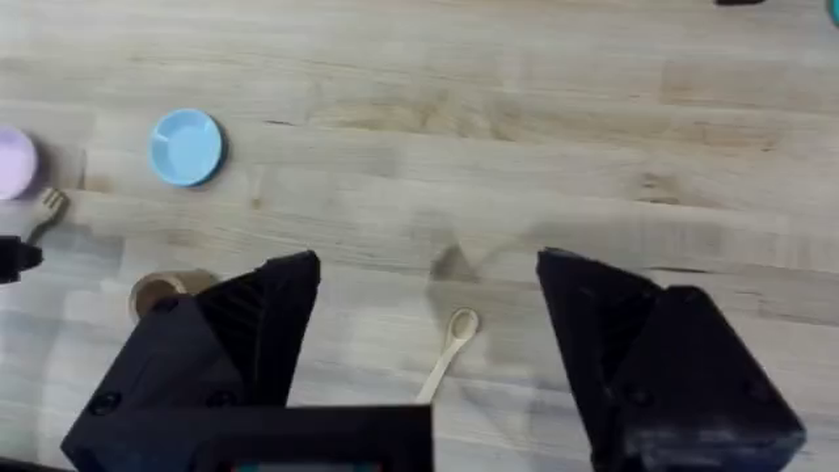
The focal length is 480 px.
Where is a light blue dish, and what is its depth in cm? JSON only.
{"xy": [185, 146], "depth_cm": 49.3}
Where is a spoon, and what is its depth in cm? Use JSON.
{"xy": [464, 321], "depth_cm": 44.8}
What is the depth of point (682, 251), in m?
0.430
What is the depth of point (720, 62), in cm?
43.6
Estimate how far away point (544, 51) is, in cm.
45.6
